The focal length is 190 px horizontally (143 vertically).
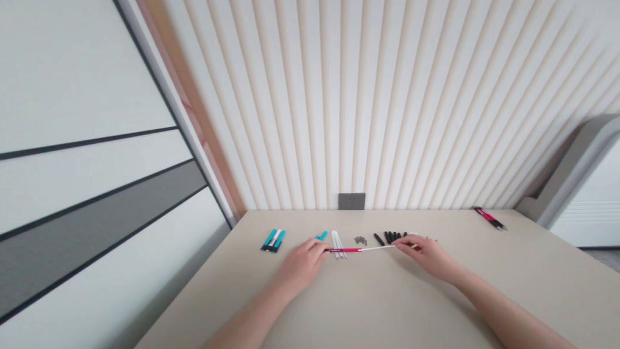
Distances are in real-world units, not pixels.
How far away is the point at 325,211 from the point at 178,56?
607mm

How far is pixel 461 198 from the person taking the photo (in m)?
0.556

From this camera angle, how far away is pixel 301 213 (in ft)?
2.076

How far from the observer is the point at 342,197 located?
1.948 ft

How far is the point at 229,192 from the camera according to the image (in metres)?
0.637

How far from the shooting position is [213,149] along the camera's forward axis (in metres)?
0.548

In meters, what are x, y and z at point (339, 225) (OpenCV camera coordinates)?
(0.091, 0.204, 0.541)

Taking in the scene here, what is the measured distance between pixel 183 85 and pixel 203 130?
0.124 m

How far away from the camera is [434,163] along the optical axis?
0.495 meters

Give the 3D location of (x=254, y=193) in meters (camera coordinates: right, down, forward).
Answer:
(-0.172, 0.084, 0.634)

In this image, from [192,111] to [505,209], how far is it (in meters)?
1.054

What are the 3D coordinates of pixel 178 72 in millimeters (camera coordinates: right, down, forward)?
(-261, -275, 438)

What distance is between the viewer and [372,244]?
17.72 inches

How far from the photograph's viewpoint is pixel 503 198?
54.4cm

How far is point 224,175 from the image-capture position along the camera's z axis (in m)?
0.600
